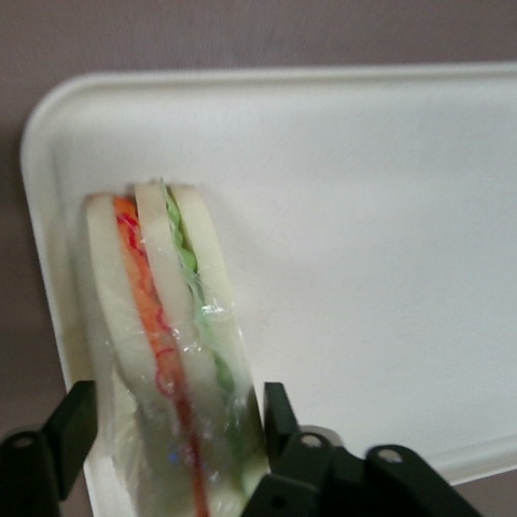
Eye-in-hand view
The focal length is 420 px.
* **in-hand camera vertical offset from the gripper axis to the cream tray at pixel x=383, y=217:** up 6.7 cm
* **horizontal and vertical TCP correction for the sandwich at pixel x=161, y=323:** left 0.5 cm and up 3.8 cm
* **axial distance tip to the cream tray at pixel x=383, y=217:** 6.3 cm
